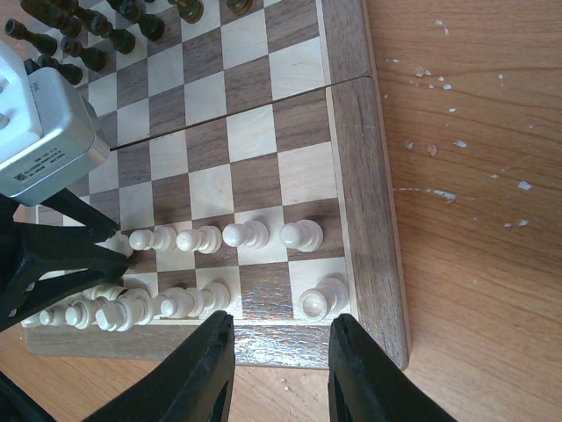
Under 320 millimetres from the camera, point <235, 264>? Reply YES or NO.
YES

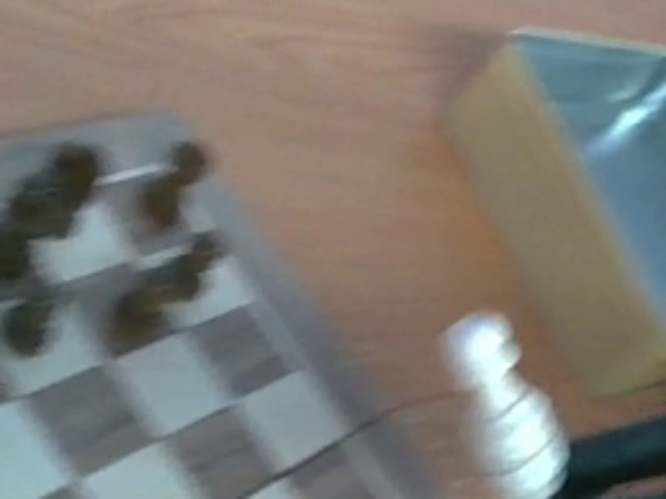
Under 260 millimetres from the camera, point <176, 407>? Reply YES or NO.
NO

